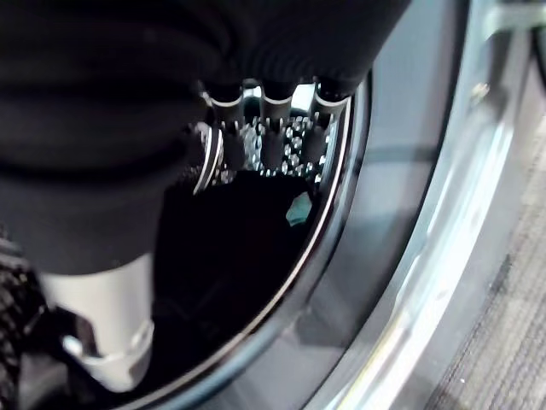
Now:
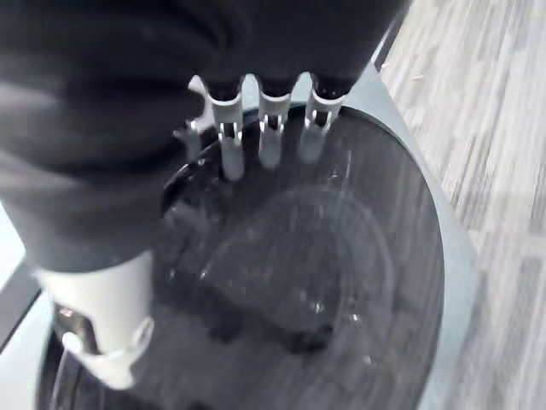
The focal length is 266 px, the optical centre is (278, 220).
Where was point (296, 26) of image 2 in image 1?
on the gripper
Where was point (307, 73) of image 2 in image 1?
on the gripper
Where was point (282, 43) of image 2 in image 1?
on the gripper
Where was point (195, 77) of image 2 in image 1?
on the gripper
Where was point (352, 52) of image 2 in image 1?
on the gripper
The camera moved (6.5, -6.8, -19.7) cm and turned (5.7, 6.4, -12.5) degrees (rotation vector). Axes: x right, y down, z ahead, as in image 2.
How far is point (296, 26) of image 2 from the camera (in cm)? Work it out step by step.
In image 1: it moves with the camera, so can't triangulate
Depth by eye ≈ 5.6 cm
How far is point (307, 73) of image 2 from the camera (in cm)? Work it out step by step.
In image 1: it moves with the camera, so can't triangulate
Depth by eye ≈ 6.8 cm
